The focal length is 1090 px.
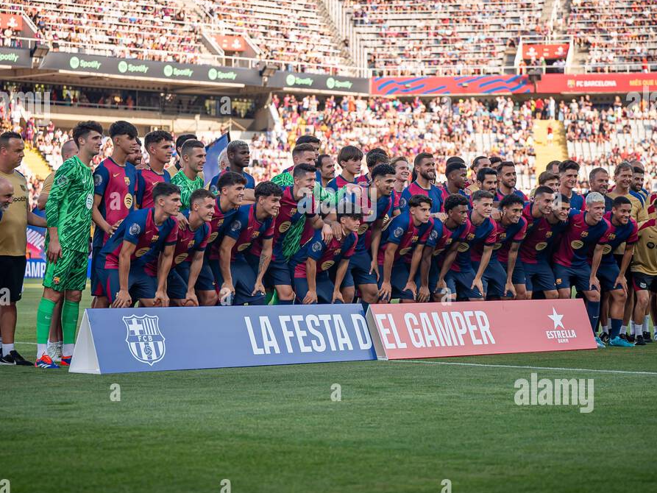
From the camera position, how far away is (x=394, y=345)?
12.2m

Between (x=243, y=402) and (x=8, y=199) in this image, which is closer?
(x=243, y=402)

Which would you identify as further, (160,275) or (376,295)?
(376,295)

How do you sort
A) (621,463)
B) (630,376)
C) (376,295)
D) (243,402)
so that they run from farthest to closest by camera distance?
(376,295) → (630,376) → (243,402) → (621,463)

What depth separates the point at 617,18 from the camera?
52.4 meters

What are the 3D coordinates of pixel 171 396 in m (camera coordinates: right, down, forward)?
(-1.26, 1.21, 8.81)

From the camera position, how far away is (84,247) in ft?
37.5

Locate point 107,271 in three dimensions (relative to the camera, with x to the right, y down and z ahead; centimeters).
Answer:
(-228, 26, 1129)

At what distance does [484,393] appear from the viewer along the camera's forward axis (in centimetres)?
928

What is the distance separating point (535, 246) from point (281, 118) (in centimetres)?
3612

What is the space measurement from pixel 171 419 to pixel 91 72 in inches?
1459

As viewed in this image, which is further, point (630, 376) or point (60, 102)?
point (60, 102)

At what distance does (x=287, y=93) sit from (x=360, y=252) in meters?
38.6

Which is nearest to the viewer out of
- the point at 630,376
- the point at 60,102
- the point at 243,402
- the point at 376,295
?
the point at 243,402

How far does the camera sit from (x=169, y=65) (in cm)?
4520

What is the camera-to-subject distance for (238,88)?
4953 cm

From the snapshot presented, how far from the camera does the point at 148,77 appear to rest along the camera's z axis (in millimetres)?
44618

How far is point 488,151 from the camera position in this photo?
156 ft

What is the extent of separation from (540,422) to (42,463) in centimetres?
349

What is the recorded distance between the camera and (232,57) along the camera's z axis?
47581 mm

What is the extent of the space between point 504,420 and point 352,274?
19.1 feet

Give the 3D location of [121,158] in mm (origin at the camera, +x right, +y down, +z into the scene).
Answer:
(-2201, -936, 11642)

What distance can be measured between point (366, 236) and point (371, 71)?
3967 centimetres
